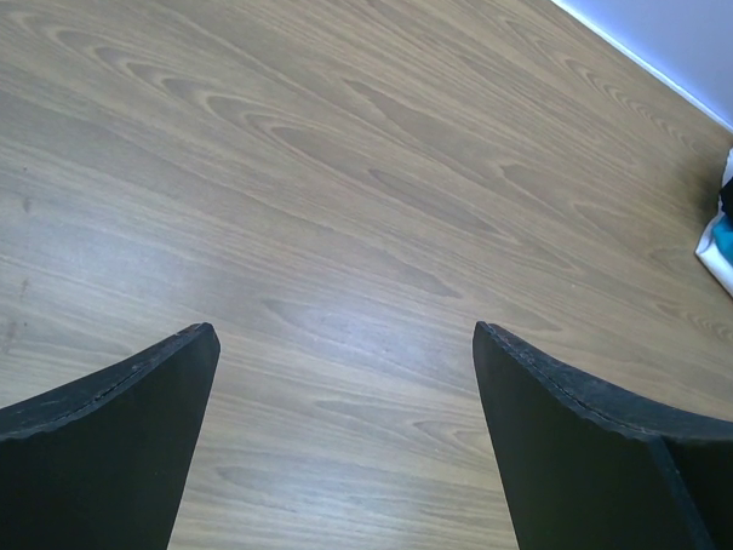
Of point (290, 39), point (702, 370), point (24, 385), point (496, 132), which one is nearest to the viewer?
point (24, 385)

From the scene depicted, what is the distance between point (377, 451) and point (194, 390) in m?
0.32

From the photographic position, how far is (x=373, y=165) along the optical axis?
0.45m

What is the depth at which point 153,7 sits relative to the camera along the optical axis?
0.38 m

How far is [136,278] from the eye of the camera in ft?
1.16

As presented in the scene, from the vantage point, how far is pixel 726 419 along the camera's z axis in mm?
617

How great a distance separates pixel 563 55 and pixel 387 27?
9.36 inches

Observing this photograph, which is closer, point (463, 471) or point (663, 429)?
point (663, 429)

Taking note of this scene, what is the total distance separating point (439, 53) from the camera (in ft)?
1.62

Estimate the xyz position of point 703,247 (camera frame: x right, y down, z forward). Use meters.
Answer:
(0.445, -0.036, 0.623)

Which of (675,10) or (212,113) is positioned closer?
(212,113)

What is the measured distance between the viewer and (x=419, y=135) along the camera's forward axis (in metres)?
0.47

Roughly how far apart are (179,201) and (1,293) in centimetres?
13.6

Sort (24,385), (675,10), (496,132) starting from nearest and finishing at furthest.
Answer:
1. (24,385)
2. (496,132)
3. (675,10)

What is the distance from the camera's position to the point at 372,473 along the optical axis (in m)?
0.41

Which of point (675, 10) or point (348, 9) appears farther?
point (675, 10)

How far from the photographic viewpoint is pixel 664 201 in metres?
0.61

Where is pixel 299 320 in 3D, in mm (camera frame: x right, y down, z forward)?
(-56, 39, 401)

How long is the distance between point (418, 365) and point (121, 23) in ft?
1.24

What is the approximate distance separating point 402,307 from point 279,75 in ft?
0.77

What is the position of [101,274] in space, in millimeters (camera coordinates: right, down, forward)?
(-195, 0, 345)

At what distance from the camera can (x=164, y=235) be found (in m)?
0.37

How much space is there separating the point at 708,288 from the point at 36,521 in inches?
29.79
